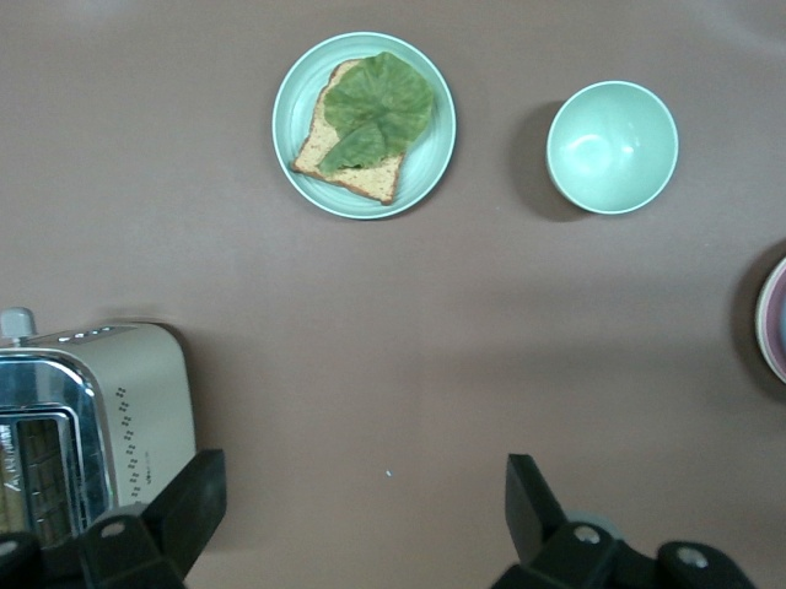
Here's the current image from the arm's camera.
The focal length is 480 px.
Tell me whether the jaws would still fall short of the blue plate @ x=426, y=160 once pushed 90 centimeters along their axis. no
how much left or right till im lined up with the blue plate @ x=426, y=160 4.3 centimeters to the right, roughly.
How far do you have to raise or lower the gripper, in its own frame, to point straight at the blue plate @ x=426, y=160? The blue plate @ x=426, y=160 is 18.5 centimeters up.
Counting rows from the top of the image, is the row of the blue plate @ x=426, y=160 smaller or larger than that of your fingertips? The row number is smaller for the blue plate @ x=426, y=160.
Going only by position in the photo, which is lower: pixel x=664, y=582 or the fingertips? Pixel x=664, y=582 is lower in the photo.
